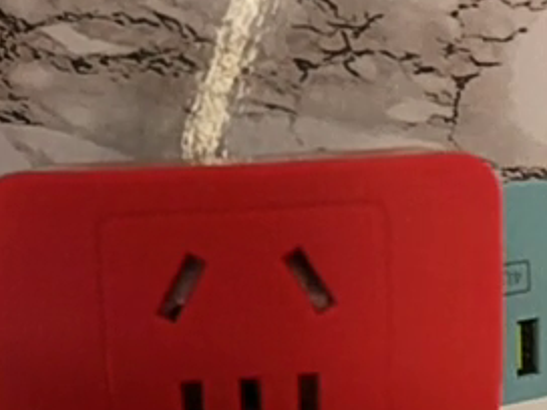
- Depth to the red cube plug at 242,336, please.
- Close to 7.3 centimeters.
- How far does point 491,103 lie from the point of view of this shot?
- Looks like 17.4 centimeters.
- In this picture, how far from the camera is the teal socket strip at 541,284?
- Its depth is about 14.4 centimeters.
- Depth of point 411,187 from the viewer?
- Close to 7.5 centimeters.
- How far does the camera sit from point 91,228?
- About 7.1 centimeters.
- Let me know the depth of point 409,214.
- Roughly 7.5 centimeters.
